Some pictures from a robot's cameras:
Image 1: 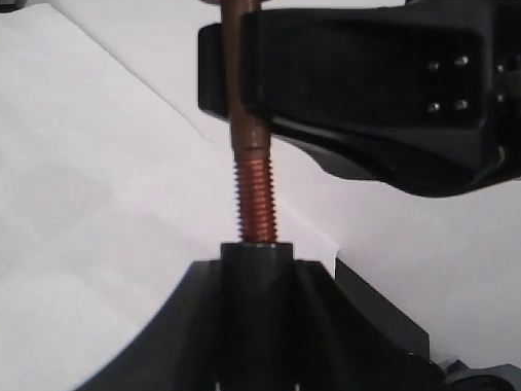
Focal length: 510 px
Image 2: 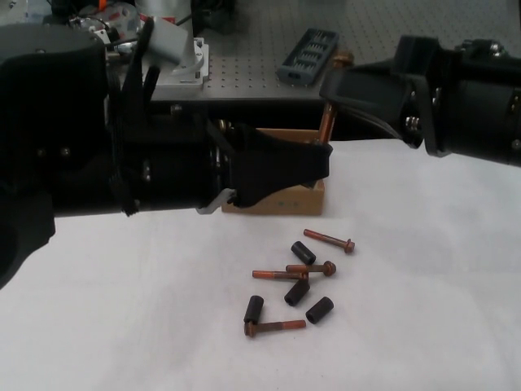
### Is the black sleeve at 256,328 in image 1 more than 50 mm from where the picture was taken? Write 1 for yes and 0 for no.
1

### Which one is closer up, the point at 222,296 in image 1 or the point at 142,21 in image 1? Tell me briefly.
The closer one is the point at 222,296 in image 1.

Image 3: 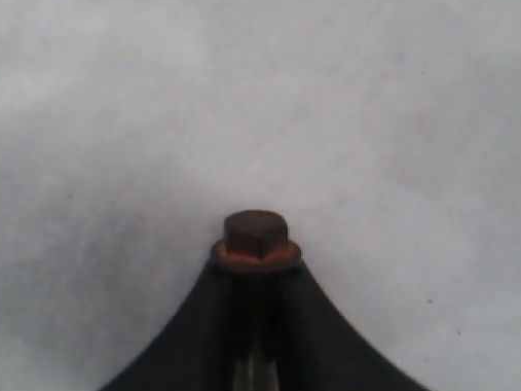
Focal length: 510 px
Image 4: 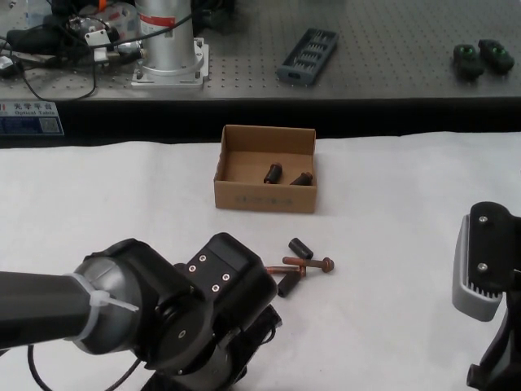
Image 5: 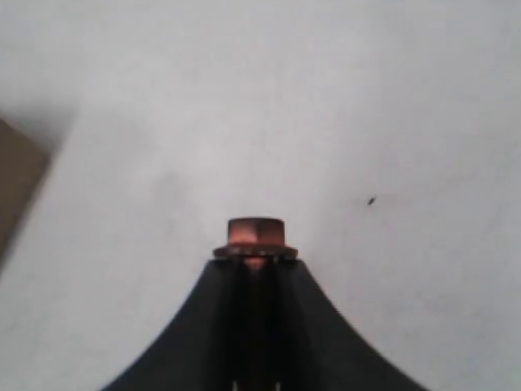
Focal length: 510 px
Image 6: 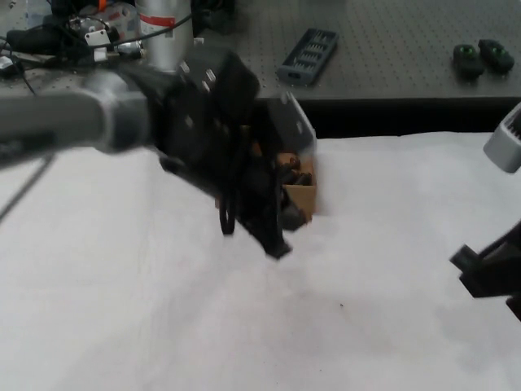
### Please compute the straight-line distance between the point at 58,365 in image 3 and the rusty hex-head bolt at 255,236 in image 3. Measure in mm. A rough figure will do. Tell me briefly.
My estimate is 60 mm.

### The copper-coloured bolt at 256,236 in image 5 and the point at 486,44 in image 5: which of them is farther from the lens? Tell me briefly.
My answer is the point at 486,44 in image 5.

